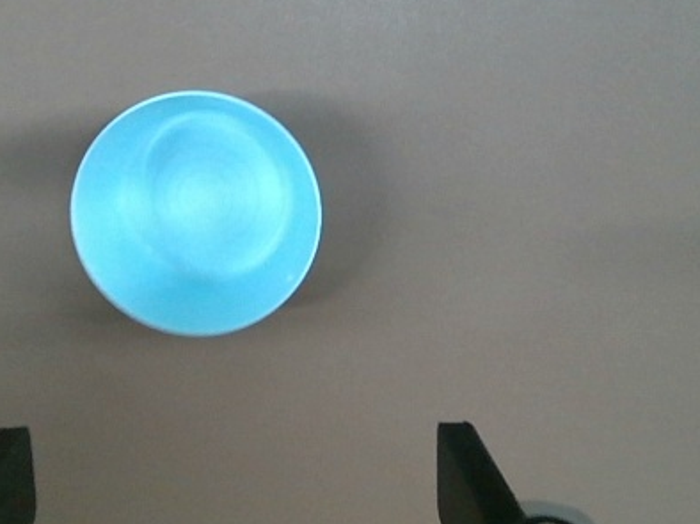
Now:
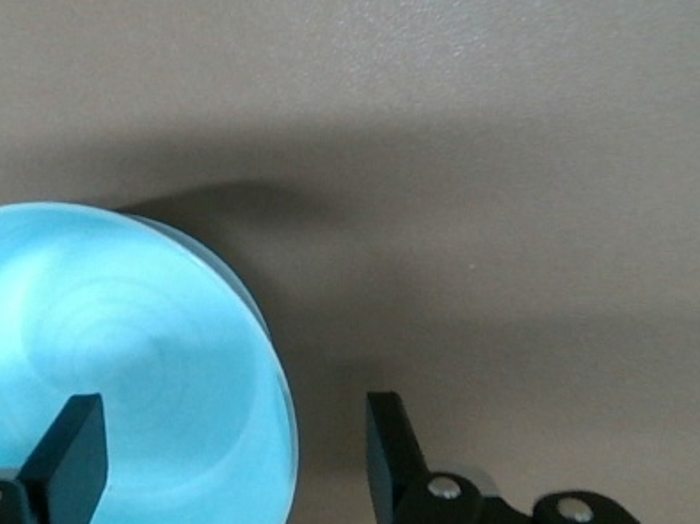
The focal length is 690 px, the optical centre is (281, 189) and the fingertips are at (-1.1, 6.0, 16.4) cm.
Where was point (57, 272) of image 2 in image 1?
[172, 140]
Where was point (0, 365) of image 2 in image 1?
[134, 198]
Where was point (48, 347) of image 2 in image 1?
[162, 187]
